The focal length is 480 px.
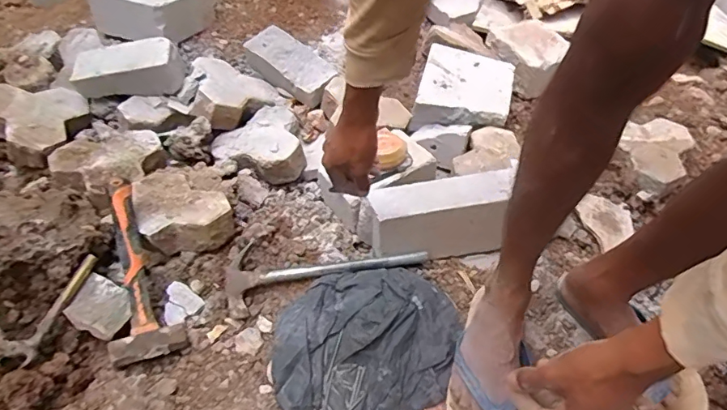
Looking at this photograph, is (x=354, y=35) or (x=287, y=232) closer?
(x=354, y=35)

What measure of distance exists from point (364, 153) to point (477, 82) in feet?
1.943

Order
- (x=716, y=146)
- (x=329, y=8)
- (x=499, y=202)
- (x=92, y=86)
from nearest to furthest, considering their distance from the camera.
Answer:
(x=499, y=202) < (x=92, y=86) < (x=716, y=146) < (x=329, y=8)

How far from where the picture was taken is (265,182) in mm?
972

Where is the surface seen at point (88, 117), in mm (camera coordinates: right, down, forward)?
(-579, -183, 1013)

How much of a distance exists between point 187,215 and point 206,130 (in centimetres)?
26.0

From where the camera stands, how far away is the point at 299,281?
80.0 cm

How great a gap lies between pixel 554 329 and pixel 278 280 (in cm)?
44.4

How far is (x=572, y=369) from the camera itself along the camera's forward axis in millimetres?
409

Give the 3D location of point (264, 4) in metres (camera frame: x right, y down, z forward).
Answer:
(-0.267, -0.540, 1.295)

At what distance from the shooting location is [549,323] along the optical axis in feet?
2.453

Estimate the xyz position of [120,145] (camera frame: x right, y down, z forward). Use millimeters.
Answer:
(-467, -114, 922)

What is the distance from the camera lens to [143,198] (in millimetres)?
816

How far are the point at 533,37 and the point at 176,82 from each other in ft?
2.937

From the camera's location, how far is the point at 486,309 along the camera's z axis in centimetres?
68.5

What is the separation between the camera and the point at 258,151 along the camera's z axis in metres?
0.967

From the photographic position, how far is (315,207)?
90.5 cm

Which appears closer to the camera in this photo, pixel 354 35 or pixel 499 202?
pixel 354 35

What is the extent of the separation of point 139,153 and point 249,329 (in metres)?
0.419

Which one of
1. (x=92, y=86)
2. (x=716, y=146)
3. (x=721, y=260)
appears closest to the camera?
(x=721, y=260)

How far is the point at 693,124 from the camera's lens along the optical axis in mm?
1178

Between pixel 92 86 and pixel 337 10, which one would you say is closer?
pixel 92 86

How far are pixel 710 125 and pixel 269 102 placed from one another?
103.8 cm
